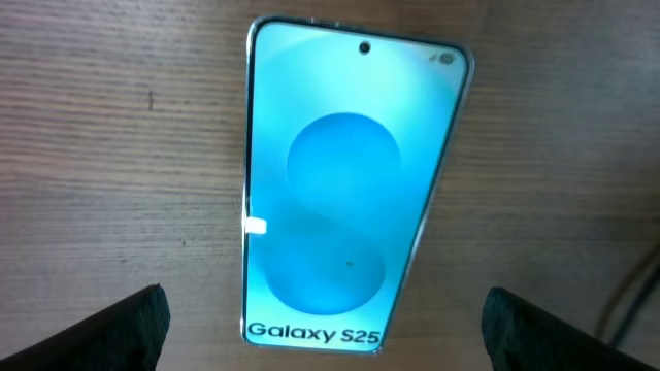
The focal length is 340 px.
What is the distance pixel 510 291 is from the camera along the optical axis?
0.552 feet

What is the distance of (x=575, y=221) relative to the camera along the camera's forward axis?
0.492 ft

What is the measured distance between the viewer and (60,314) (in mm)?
159

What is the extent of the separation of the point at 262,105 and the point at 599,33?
0.12 meters

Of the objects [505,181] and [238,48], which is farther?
[505,181]

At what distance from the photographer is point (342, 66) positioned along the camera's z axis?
0.338ft

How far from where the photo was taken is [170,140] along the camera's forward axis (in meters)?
0.12

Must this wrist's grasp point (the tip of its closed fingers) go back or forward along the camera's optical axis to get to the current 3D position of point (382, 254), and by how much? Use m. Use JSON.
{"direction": "forward", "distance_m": 0.042}

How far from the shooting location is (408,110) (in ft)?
0.36

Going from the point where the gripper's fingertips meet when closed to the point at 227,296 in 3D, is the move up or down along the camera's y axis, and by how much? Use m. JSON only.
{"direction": "down", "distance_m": 0.019}

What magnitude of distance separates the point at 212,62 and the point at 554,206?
15.1 centimetres

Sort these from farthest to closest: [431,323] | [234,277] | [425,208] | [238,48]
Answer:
[431,323] → [234,277] → [425,208] → [238,48]

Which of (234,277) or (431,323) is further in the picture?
(431,323)

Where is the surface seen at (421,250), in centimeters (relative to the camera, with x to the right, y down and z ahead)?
(4.1, 3.0, 15.3)

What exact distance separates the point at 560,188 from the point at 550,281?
56 mm

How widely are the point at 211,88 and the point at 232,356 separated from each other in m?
0.14

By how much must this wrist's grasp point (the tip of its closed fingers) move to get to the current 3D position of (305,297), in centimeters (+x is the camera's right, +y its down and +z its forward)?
(-1.0, 1.5, 5.2)

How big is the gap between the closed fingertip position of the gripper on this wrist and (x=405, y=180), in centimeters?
5.3

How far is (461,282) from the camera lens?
0.16m

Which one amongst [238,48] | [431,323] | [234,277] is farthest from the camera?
[431,323]

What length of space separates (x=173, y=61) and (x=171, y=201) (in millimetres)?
55

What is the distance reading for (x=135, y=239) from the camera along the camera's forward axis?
0.14m

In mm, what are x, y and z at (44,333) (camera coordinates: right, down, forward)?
(-142, 73, 164)

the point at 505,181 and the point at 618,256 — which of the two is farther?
the point at 618,256

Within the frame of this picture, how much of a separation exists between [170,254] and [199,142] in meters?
0.06

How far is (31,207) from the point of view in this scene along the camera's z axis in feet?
0.43

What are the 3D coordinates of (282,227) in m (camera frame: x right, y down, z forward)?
(-0.019, 0.016, 0.130)
